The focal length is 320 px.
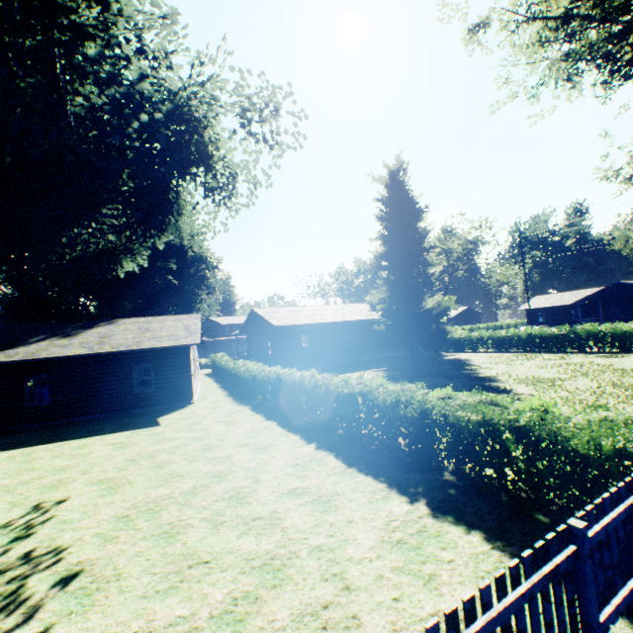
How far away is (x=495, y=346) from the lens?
31.6 m

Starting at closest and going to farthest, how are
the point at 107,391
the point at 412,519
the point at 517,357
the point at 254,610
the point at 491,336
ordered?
the point at 254,610, the point at 412,519, the point at 107,391, the point at 517,357, the point at 491,336

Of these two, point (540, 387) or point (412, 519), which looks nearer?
point (412, 519)

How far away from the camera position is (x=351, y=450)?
9195mm

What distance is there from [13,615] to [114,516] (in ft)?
7.85

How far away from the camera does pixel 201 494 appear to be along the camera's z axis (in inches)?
291

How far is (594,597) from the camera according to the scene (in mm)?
3000

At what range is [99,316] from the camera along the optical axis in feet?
121

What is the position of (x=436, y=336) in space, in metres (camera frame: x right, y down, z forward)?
(11.21, 1.89, 29.53)

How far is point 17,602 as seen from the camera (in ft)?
15.0

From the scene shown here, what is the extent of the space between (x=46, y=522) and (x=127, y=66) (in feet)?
39.3

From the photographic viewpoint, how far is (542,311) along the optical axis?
55188mm

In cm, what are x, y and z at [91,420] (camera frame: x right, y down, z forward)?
(-1200, 556, 1688)

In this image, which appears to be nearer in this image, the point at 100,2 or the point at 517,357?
the point at 100,2

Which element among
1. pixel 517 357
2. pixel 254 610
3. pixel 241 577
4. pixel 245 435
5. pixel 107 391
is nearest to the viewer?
pixel 254 610

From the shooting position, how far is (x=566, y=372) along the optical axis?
17.8m

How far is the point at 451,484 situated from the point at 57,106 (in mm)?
19547

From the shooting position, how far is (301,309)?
1345 inches

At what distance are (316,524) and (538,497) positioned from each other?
3.76 meters

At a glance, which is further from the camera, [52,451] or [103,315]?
[103,315]

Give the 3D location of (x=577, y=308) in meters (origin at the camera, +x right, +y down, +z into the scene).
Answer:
(38.37, -1.24, 46.59)

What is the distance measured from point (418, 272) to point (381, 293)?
167 inches

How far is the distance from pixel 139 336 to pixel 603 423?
20625mm
